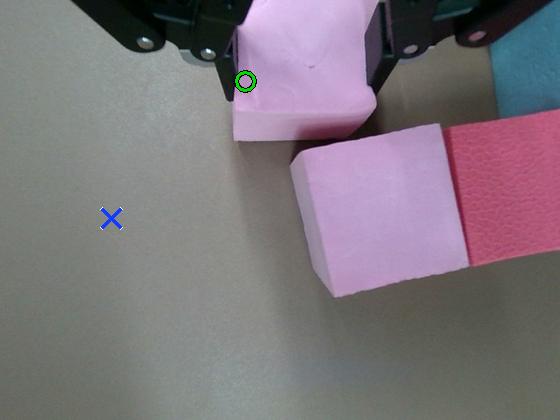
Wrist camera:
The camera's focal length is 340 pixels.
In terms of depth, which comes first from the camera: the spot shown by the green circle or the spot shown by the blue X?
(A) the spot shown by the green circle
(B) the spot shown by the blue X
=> A
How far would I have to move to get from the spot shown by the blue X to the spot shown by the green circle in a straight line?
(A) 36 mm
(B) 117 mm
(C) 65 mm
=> B
